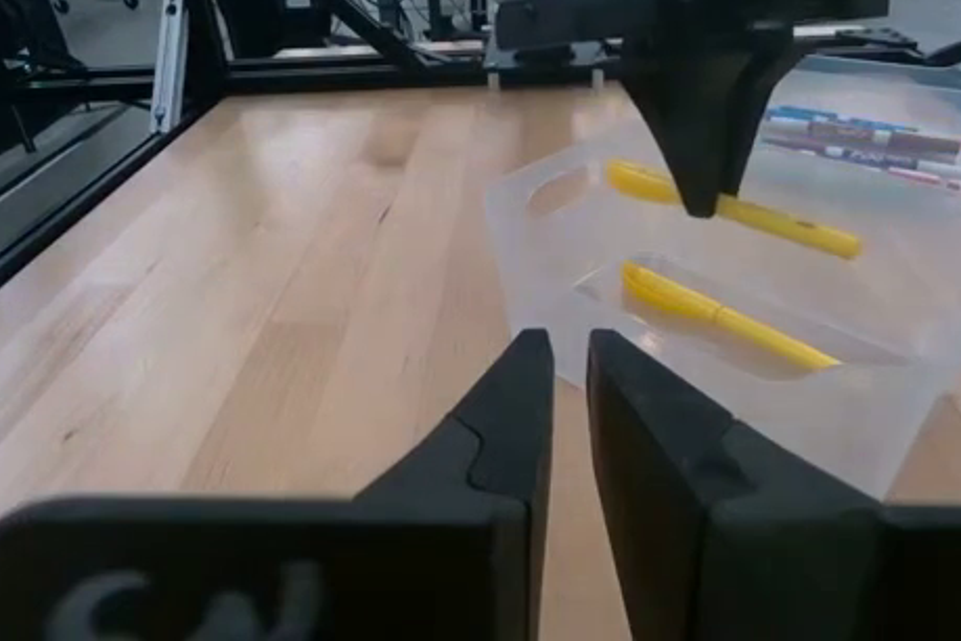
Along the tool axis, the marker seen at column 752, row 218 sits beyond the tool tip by 18.8 centimeters.
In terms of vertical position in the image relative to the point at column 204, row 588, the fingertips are further up.
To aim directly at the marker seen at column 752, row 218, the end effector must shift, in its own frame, down.
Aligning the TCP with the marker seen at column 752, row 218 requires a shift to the right.
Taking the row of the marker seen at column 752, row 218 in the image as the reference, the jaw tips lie below it.
